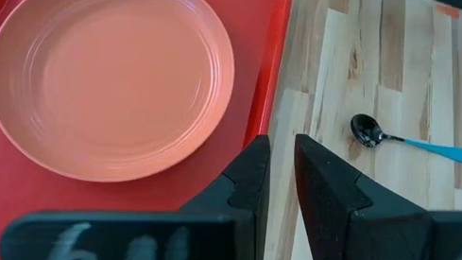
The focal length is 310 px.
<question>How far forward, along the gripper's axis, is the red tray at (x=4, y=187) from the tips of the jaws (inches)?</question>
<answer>6.2 inches.</answer>
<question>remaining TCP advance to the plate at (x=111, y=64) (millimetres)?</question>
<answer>256 millimetres.</answer>
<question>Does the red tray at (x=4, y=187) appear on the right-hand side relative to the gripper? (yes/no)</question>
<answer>No.</answer>
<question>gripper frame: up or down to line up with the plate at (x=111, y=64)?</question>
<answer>Down.</answer>
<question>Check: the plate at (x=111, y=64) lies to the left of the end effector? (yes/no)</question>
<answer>Yes.</answer>
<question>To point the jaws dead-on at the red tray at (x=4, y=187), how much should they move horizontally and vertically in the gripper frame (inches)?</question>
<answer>Left 10.5 inches, then down 5.3 inches.</answer>
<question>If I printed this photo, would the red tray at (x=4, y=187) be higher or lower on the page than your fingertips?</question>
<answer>Lower.</answer>
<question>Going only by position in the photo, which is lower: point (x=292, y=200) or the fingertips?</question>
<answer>Point (x=292, y=200).</answer>
